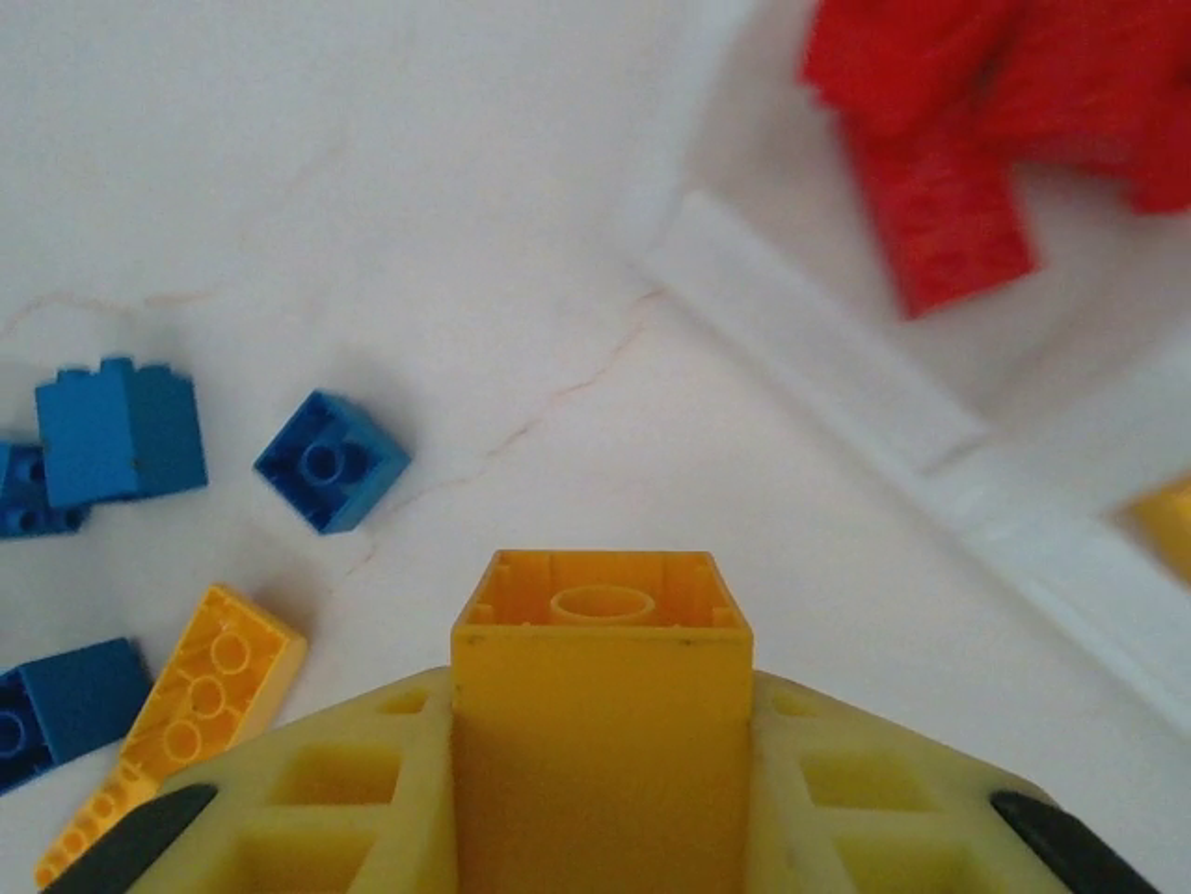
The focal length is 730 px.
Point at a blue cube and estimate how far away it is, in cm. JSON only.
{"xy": [26, 516], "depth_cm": 23.5}
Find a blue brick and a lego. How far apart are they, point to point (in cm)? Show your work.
Blue brick: pixel (332, 460), depth ≈ 22.2 cm
Lego: pixel (121, 438), depth ≈ 21.9 cm
Offset across the image ≈ 6.4 cm
Depth offset = 22.2 - 21.9 = 0.3 cm
Total distance = sqrt(offset across the image^2 + depth offset^2) = sqrt(6.4^2 + 0.3^2) = 6.4 cm
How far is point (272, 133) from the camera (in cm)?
24.9
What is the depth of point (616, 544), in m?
0.223
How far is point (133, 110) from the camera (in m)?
0.259
